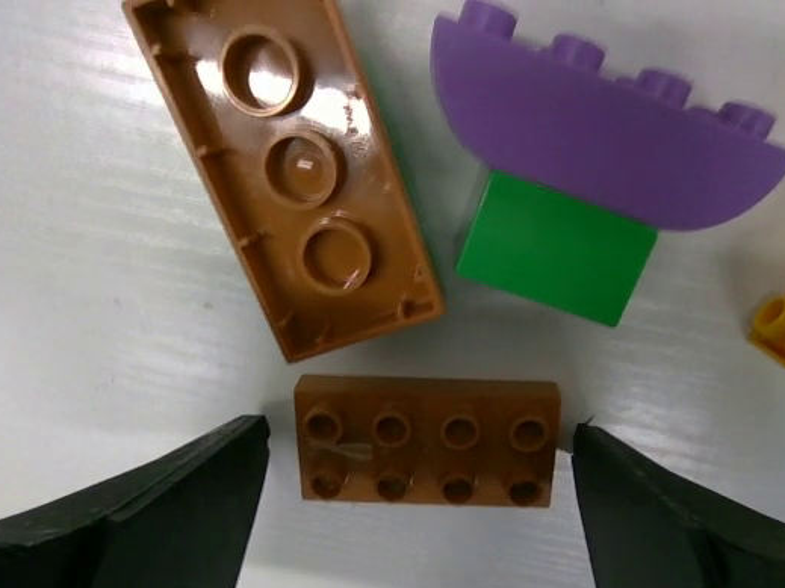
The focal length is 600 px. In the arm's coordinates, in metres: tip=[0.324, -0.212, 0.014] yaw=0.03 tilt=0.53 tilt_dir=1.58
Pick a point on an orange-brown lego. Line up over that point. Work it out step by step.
Orange-brown lego: pixel (260, 76)
Going straight down, the gripper lands at: (415, 434)
Offset right in the picture ≈ -0.024 m
Offset up in the picture ≈ 0.079 m
Picture right, in the arm's axes = (cos(yaw), sin(yaw)) = (cos(0.03), sin(0.03)) = (1.000, 0.030)
Picture up, in the arm's axes = (-sin(yaw), cos(yaw)) = (-0.030, 1.000)
Move = offset right · picture right + offset up · picture up = -0.024 · (1.000, 0.030) + 0.079 · (-0.030, 1.000) = (-0.026, 0.078) m
New position = tip + move = (0.324, -0.212) + (-0.026, 0.078) = (0.298, -0.134) m
Distance to move = √((-0.026)² + 0.078²) = 0.082 m
Lined up before moving (within 0.02 m)? 0.082 ≥ 0.02, so no
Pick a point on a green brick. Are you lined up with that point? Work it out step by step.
Green brick: pixel (549, 248)
Going straight down, the gripper lands at: (415, 434)
Offset right in the picture ≈ 0.026 m
Offset up in the picture ≈ 0.051 m
Picture right, in the arm's axes = (cos(yaw), sin(yaw)) = (cos(0.03), sin(0.03)) = (1.000, 0.030)
Picture up, in the arm's axes = (-sin(yaw), cos(yaw)) = (-0.030, 1.000)
Move = offset right · picture right + offset up · picture up = 0.026 · (1.000, 0.030) + 0.051 · (-0.030, 1.000) = (0.024, 0.052) m
New position = tip + move = (0.324, -0.212) + (0.024, 0.052) = (0.348, -0.160) m
Distance to move = √(0.024² + 0.052²) = 0.057 m
Lined up (within 0.02 m)? 0.057 ≥ 0.02, so no
